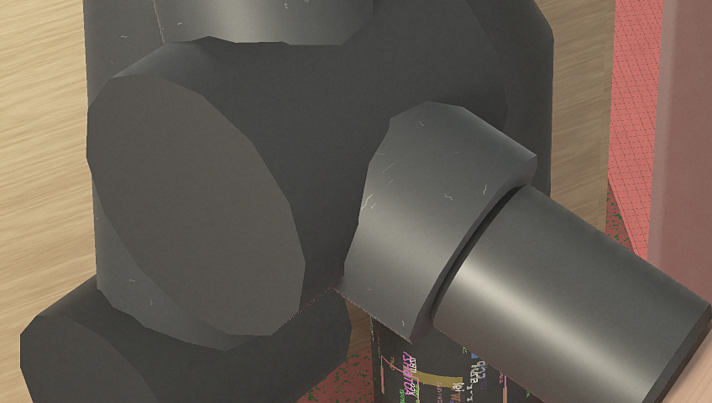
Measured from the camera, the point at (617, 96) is 240.4 cm away.
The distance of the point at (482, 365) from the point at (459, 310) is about 32.8 cm.
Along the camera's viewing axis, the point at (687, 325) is 58.3 cm out.
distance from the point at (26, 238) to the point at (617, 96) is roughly 158.9 cm
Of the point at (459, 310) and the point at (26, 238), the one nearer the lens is the point at (459, 310).
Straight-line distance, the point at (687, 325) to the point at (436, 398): 36.1 cm.
